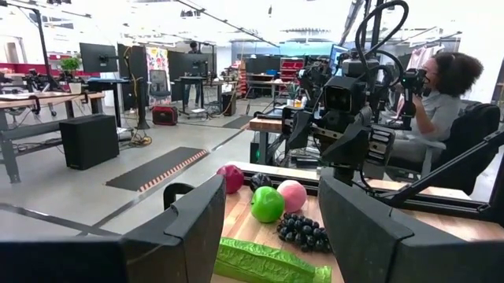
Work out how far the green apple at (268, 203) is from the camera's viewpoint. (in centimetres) 56.9 centimetres
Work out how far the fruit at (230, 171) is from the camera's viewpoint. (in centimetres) 71.6 centimetres
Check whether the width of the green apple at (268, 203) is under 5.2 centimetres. no
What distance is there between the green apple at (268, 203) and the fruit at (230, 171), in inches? 7.3 inches
